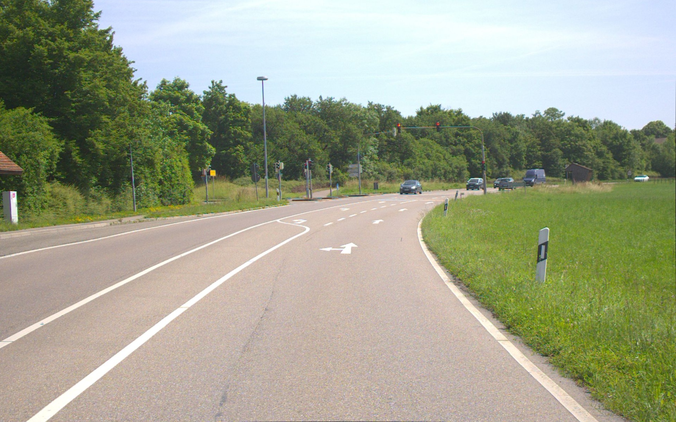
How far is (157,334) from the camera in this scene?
1225 cm

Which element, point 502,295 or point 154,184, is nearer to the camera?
point 502,295

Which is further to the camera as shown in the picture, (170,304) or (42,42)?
(42,42)

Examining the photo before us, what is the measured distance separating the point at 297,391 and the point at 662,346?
321cm

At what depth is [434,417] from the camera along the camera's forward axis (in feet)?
25.7

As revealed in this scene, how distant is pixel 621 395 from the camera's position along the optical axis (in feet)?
28.1

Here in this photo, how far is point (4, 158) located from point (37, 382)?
116ft

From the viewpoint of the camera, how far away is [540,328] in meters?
12.0

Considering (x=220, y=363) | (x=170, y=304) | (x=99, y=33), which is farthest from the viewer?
(x=99, y=33)

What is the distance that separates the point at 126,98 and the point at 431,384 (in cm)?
5982

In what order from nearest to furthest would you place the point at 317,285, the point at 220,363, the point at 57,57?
the point at 220,363 → the point at 317,285 → the point at 57,57

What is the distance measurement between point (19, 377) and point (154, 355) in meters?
1.53

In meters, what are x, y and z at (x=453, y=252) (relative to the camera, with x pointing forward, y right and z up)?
(23.66, 2.31, -0.89)

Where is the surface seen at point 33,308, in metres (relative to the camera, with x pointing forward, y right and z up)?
(14.77, -3.70, -1.24)

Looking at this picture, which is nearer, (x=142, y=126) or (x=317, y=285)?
(x=317, y=285)

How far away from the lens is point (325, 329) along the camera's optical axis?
12571 mm

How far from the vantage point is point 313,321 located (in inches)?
532

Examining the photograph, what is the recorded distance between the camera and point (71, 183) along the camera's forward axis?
5736 cm

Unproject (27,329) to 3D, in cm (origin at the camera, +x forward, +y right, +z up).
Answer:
(1266, -323, -128)

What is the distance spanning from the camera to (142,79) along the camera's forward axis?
66353mm

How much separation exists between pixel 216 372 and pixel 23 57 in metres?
55.7

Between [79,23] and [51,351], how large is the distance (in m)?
54.8

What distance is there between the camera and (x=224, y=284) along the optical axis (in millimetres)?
18506
